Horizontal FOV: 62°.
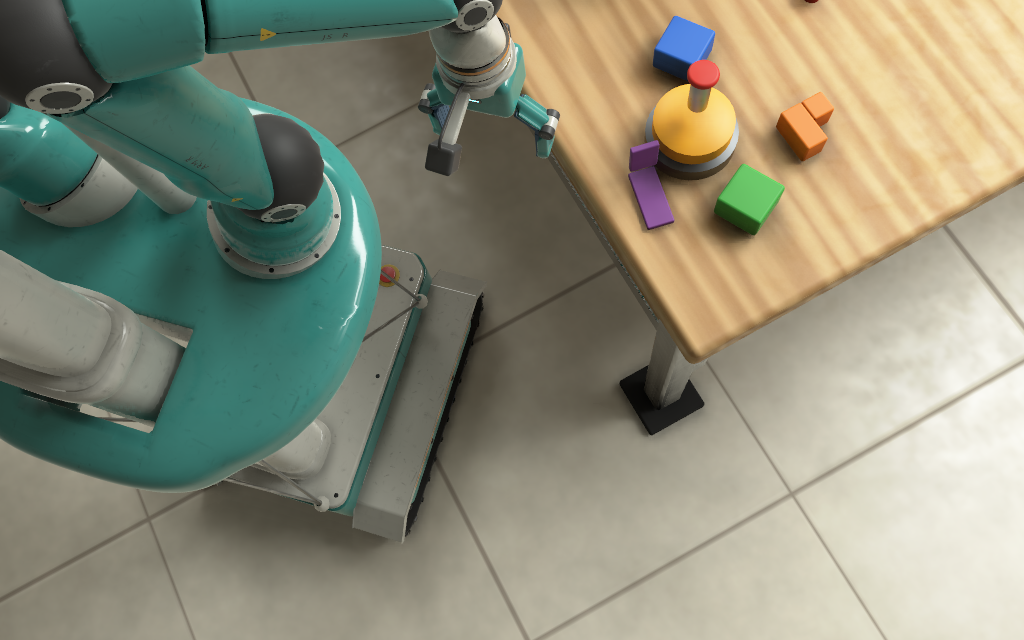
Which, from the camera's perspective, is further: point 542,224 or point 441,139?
point 542,224

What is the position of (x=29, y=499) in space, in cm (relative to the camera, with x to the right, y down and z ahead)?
(-105.2, 39.1, 184.0)

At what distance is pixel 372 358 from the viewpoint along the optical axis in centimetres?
163.0

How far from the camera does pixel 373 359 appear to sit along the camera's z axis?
1.629m

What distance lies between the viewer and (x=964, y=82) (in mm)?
1070

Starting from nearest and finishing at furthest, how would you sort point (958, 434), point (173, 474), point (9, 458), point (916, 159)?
point (173, 474) → point (916, 159) → point (958, 434) → point (9, 458)

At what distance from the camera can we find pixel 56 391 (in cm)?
89.4

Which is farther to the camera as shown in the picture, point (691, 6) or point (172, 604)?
point (172, 604)

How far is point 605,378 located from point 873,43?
0.891m

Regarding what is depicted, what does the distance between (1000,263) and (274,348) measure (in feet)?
5.059

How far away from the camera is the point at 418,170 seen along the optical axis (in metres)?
1.988

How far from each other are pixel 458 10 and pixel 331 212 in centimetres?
42.3

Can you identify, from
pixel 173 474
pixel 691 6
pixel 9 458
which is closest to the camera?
pixel 173 474

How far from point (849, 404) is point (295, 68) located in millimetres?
1517

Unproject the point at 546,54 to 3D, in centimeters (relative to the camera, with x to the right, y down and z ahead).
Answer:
(4.7, -35.9, 114.2)

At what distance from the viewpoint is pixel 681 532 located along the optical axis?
1.688 meters

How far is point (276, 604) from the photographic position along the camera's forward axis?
1.723 meters

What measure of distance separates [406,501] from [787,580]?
0.755 metres

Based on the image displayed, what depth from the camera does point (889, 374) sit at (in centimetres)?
174.1

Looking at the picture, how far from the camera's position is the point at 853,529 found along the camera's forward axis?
165.9 centimetres

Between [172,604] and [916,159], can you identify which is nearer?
[916,159]

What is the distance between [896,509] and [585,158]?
1051mm

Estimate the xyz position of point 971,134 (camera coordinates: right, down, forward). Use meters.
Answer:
(0.571, -0.230, 1.049)
